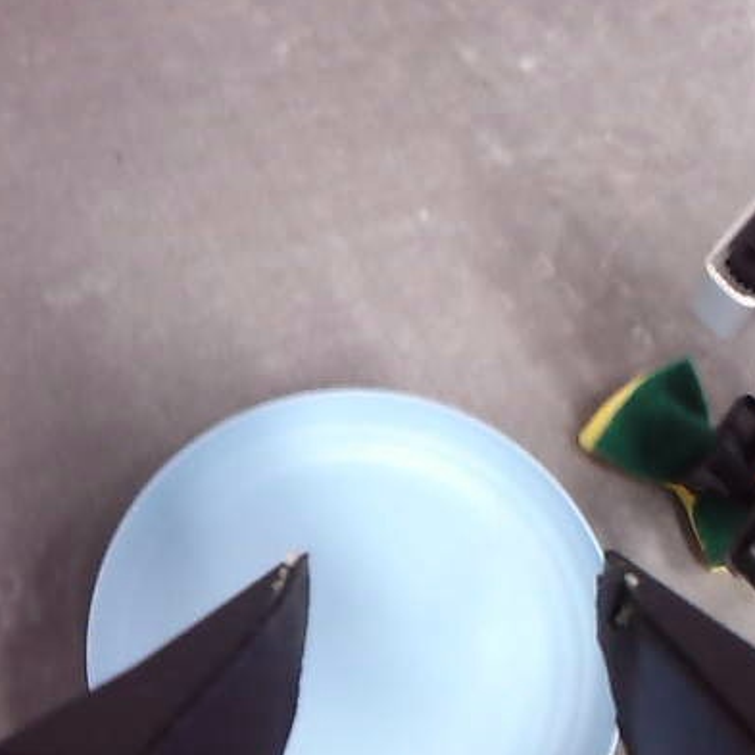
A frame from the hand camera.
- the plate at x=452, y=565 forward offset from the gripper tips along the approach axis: 21 cm
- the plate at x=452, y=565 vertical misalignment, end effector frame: 12 cm down
